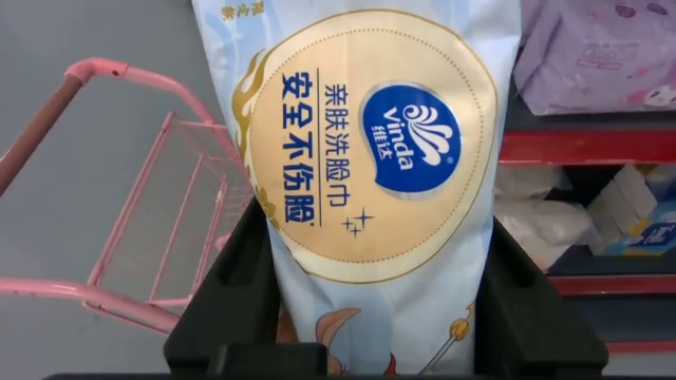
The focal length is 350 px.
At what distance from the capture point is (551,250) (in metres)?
0.64

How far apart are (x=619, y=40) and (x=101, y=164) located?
5.976ft

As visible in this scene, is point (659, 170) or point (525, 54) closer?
point (525, 54)

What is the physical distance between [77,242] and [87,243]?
3.9cm

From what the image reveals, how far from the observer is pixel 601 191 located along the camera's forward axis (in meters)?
0.69

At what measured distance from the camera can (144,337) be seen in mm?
1120

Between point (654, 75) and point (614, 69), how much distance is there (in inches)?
1.53

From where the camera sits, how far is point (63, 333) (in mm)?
1157

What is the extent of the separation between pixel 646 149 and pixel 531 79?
0.14 metres

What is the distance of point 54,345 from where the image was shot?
1.14 metres

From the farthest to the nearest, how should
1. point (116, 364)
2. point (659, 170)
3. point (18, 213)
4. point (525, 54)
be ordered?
point (18, 213) → point (116, 364) → point (659, 170) → point (525, 54)

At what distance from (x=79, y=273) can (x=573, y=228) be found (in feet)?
5.08

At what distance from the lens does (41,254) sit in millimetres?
1344

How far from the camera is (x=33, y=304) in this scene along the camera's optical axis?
1189 mm

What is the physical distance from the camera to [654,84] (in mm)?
339

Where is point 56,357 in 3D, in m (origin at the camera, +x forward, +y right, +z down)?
(1.103, -0.879, 0.506)

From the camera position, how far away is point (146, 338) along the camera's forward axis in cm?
111.8

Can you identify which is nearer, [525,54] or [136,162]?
[525,54]

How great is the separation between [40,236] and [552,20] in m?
1.76

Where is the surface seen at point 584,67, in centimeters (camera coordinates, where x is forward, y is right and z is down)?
(33.6, 23.8, -12.4)

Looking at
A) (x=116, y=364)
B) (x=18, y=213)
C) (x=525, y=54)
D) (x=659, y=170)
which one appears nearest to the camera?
(x=525, y=54)

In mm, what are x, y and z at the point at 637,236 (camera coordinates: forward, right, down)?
(668, 573, 78)

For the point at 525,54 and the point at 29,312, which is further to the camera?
the point at 29,312
